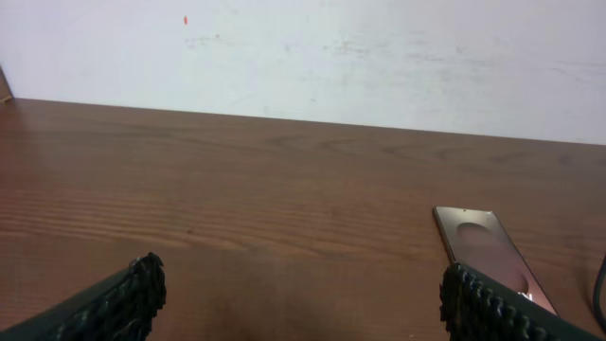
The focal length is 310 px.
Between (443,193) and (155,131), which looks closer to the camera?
(443,193)

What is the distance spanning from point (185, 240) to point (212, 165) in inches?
5.94

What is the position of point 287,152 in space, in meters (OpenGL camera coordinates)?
(-0.029, 0.029, -0.495)

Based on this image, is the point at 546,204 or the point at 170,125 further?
the point at 170,125

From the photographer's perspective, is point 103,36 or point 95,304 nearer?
point 95,304

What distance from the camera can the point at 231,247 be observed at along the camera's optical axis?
0.32 m

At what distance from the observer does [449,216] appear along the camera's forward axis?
0.38m

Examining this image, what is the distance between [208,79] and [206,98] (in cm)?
3.7

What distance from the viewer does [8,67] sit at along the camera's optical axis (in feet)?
1.81

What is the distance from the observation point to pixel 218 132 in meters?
0.54

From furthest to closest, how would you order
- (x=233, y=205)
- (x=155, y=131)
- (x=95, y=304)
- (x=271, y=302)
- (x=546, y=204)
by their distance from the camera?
1. (x=155, y=131)
2. (x=546, y=204)
3. (x=233, y=205)
4. (x=271, y=302)
5. (x=95, y=304)

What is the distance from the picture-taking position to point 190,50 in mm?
537

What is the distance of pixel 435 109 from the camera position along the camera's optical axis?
23.39 inches

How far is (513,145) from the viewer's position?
0.60m

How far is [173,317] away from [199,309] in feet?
0.07

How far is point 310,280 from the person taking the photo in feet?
0.95

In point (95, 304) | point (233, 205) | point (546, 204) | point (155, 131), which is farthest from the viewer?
point (155, 131)

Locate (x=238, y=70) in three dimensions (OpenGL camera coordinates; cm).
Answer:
(-12.2, 18.2, -55.5)

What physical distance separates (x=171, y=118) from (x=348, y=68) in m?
0.34

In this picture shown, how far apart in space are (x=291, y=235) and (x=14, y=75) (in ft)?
2.02

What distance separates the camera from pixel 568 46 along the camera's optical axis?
533 millimetres

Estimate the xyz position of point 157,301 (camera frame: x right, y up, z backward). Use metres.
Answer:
(-0.045, -0.040, -0.093)

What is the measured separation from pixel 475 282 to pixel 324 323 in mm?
202
